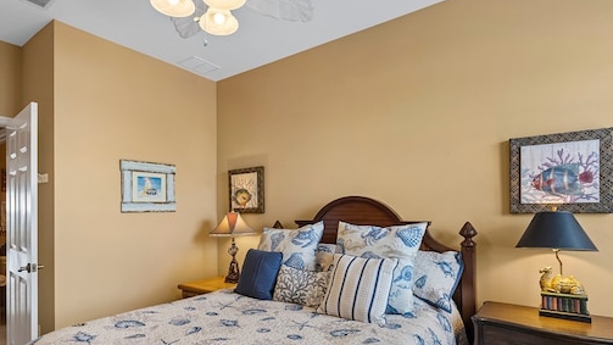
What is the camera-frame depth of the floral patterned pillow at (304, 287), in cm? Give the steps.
Edge pixels: (276, 281), (326, 291)
Actual size across the line of sight ≈ 34.1 cm
Size in pixels = sqrt((326 - 276)^2 + (291 - 281)^2) = 51 px
Focal length ≈ 350 px
Depth = focal length * actual size / size in pixels = 350 * 34.1 / 51 = 234.0 cm
